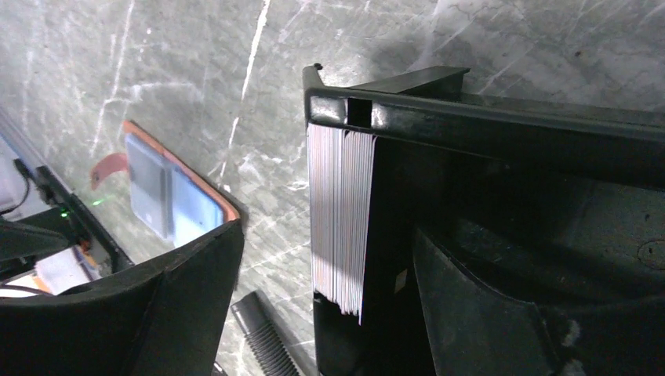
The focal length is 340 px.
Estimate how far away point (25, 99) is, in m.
0.457
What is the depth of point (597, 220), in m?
0.124
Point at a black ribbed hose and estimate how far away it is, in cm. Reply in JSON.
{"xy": [255, 323], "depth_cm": 28.3}
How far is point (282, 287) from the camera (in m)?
0.270
